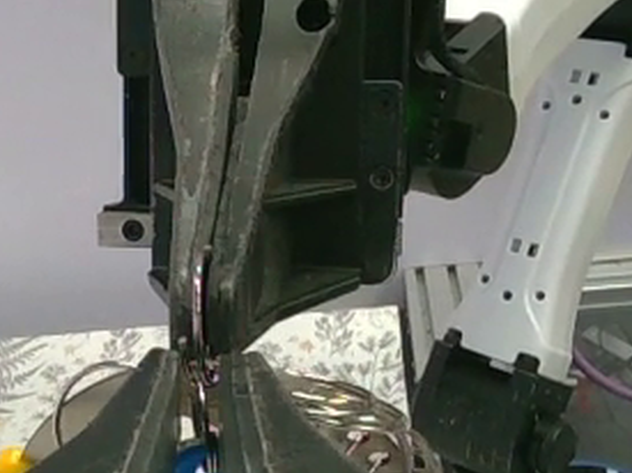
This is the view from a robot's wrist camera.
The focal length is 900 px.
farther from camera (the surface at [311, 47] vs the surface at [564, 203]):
the surface at [564, 203]
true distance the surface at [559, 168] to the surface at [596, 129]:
2.9 centimetres
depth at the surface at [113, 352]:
82.8 centimetres
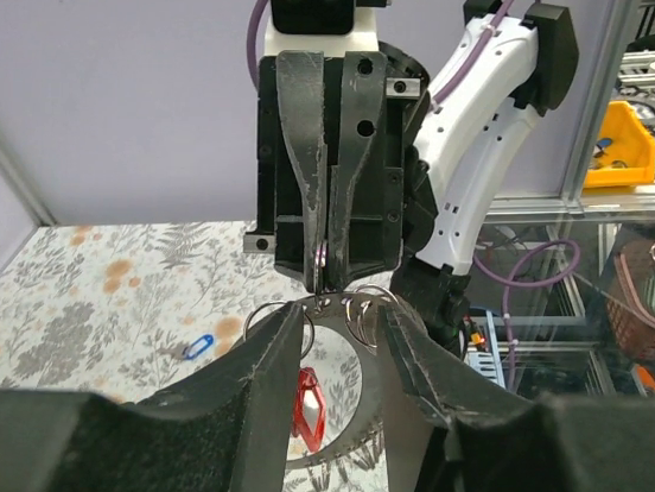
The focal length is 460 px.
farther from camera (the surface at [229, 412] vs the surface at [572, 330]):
the surface at [572, 330]
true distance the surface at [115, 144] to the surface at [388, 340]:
85.4 centimetres
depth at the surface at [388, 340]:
11.8 centimetres
